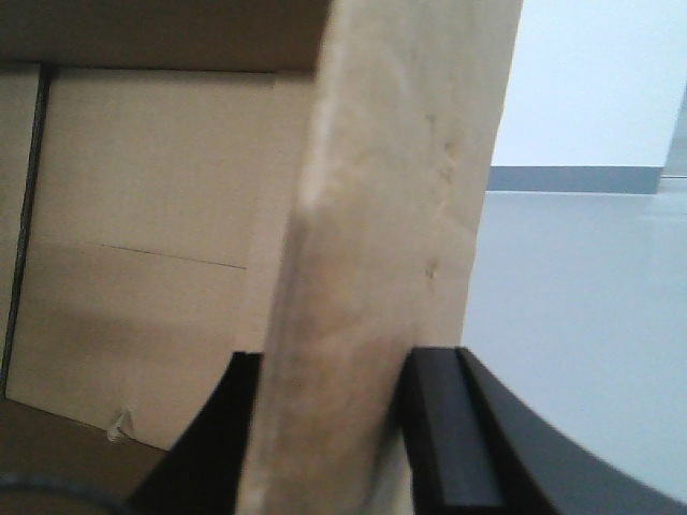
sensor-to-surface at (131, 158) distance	39.1 cm.
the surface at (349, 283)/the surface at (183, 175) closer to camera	The surface at (349, 283).
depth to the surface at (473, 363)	10.1 cm.
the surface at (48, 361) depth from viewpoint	40.4 cm.
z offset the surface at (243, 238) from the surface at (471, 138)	20.2 cm.
